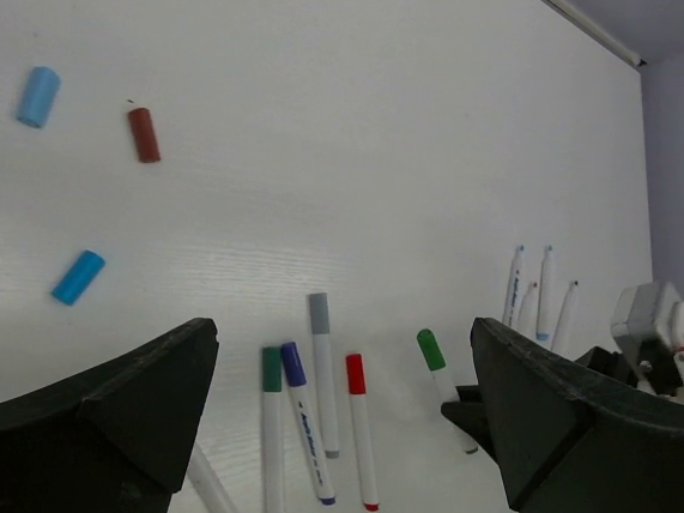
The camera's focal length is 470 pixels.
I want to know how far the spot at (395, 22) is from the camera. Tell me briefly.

Close to 43.1 centimetres.

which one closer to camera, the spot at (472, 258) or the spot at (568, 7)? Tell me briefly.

The spot at (472, 258), I think.

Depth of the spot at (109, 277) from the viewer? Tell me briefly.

Close to 27.2 centimetres.

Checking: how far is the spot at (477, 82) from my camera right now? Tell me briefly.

Roughly 49.6 centimetres.

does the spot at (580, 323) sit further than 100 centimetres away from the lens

No

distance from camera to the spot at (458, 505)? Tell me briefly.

That's 41.5 centimetres.

